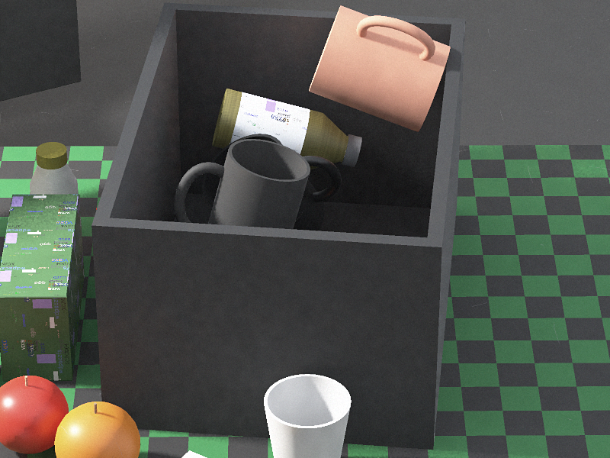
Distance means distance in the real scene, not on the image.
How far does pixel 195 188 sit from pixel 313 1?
2.302m

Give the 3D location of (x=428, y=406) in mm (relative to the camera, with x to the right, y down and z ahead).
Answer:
(110, 157, 2064)

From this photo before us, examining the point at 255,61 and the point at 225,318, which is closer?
the point at 225,318

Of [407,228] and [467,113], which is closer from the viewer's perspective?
[407,228]

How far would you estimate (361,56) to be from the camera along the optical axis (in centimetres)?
220.3

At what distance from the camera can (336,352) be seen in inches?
80.37

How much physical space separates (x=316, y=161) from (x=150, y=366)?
10.25 inches

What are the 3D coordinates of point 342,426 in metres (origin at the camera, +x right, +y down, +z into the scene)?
(0.032, 0.170, 2.007)

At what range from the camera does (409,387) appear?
6.740 feet

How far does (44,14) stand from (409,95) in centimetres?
39.8

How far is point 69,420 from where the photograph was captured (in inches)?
79.67

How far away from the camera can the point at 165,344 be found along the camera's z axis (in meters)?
2.057

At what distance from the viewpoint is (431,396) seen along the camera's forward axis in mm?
2057

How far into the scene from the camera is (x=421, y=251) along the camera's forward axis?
197.2 centimetres

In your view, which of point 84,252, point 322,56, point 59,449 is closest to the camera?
point 59,449

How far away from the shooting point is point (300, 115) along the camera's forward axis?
224.6cm

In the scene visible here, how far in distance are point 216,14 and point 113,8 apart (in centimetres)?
238.0
